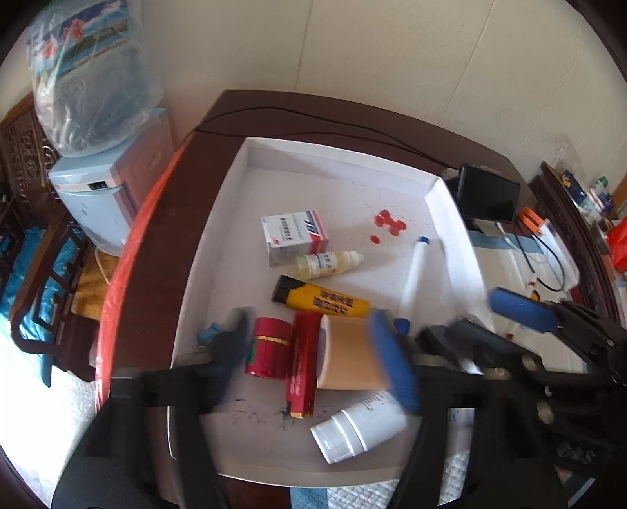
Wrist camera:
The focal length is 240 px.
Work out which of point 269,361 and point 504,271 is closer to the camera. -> point 269,361
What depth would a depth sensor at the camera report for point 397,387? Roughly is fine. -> roughly 7 centimeters
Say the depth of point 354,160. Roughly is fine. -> roughly 27 centimeters
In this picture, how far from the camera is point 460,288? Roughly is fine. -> roughly 22 centimeters
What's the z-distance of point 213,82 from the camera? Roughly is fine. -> roughly 42 centimeters
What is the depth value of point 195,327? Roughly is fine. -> roughly 15 centimeters
